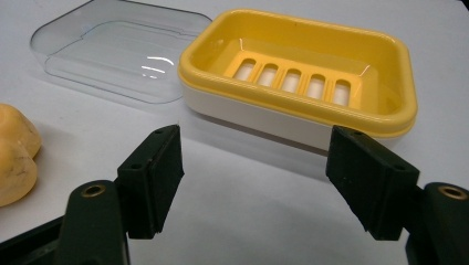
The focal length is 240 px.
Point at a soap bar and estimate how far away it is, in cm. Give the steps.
Position in the image: (20, 137)
Edge pixels: (21, 114), (21, 198)
Apparent size = 198 - 114 = 84 px
True size ≈ 4.2 cm
Distance from the camera = focal length × true size / apparent size = 240 × 4.2 / 84 = 12.0 cm
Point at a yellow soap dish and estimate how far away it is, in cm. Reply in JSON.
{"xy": [289, 75], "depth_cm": 17.8}
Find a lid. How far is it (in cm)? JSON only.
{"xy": [110, 46], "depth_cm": 21.3}
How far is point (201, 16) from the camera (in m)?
0.253
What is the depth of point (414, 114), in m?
0.112
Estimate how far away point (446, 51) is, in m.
0.216
